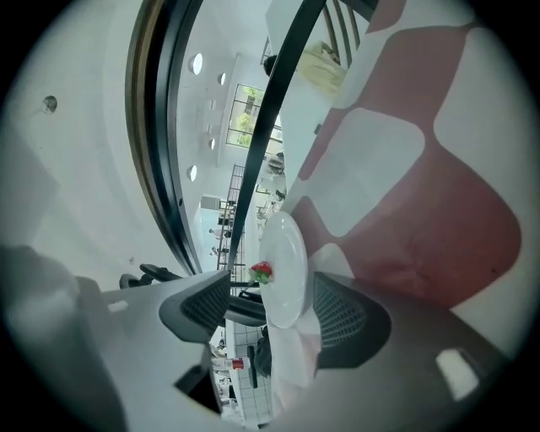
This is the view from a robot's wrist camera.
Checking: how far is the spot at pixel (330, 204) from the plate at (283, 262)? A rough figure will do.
approximately 10 centimeters

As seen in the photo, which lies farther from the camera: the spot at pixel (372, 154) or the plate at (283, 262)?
the plate at (283, 262)

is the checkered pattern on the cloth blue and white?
no, the checkered pattern is red and white.

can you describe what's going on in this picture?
a gripper with dark ridged fingers is reaching toward a white plate, with a small red and green item between the fingers. there's a red and white checkered surface on one side, and a bright room with white walls, round ceiling lights and a window in the background. the view is a tilted fisheye shot with dark corners.

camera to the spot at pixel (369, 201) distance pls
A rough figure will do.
approximately 7 centimeters

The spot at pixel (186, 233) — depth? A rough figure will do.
approximately 39 centimeters

